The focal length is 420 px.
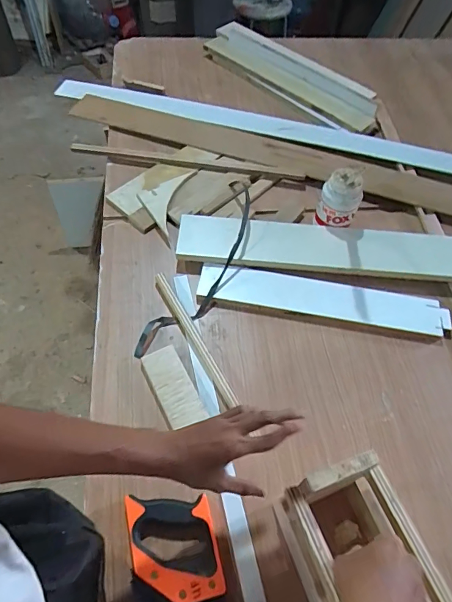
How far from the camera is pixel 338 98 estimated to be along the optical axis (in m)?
1.110

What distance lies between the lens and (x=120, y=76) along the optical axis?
3.727 ft

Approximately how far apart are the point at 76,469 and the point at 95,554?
0.409 ft

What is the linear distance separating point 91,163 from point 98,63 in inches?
35.00

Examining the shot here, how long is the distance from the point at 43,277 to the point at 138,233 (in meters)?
0.973

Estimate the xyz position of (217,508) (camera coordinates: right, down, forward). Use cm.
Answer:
(-1.2, 29.4, 59.8)

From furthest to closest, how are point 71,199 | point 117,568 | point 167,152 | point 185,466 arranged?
point 71,199 > point 167,152 > point 117,568 > point 185,466

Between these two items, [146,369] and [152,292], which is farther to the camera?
[152,292]

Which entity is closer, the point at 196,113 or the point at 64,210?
the point at 196,113

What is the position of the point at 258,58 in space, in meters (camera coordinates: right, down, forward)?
(0.091, -0.676, 1.183)

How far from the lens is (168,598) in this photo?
535 millimetres

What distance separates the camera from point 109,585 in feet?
1.808

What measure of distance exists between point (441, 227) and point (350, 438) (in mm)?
535

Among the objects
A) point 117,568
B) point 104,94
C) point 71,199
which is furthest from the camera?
point 71,199

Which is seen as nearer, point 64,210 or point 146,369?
point 146,369

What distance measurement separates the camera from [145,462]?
45.7 centimetres

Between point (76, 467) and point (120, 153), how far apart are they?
77.8 centimetres

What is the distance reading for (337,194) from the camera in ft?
2.695

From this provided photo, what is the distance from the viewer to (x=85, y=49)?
239.2 cm

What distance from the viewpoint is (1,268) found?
1.678 metres

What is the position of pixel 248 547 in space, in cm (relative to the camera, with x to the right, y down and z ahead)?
(3.1, 34.0, 58.4)

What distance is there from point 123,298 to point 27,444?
1.368ft

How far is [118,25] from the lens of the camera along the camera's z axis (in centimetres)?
228.4
